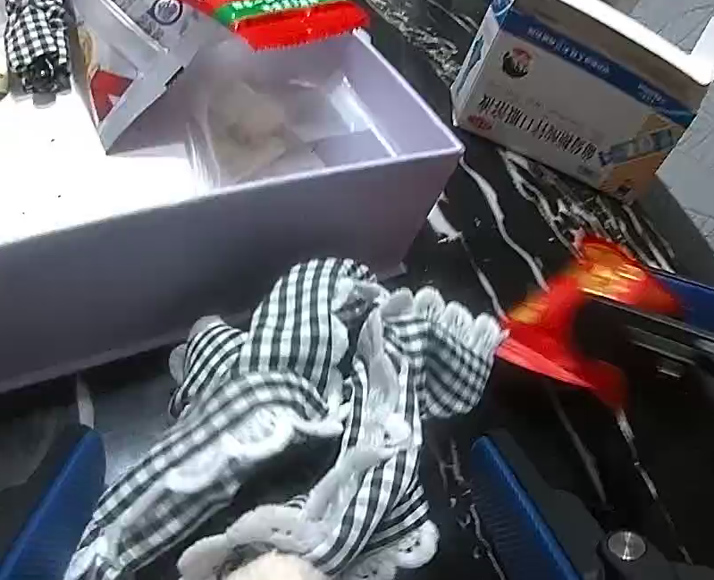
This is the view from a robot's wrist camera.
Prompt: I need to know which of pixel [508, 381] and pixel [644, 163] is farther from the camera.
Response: pixel [644, 163]

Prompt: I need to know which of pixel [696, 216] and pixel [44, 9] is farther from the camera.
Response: pixel [696, 216]

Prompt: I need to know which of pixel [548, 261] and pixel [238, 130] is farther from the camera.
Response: pixel [548, 261]

